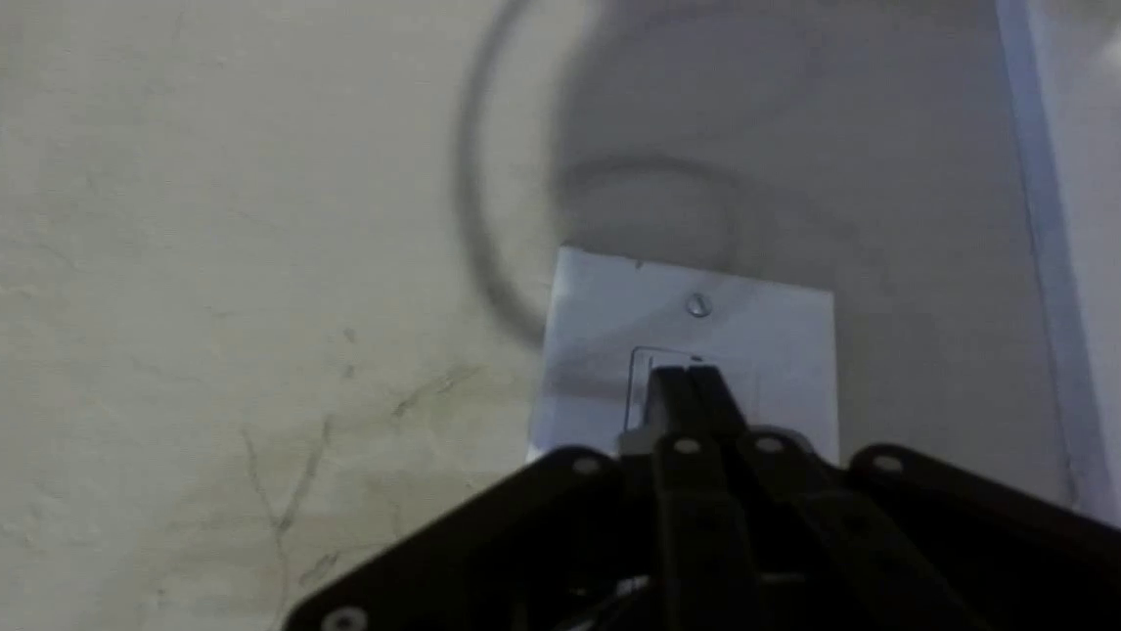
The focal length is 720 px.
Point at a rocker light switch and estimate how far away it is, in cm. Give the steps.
Pixel: (688, 337)
Endpoints: (543, 354), (835, 354)
Size in pixels = 835 − 543 = 292 px
Actual size ≈ 8.2 cm
Depth = focal length × actual size / size in pixels = 720 × 8.2 / 292 = 20.2 cm
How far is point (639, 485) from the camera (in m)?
0.12
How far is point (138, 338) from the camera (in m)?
0.18
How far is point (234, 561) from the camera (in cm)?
16.3
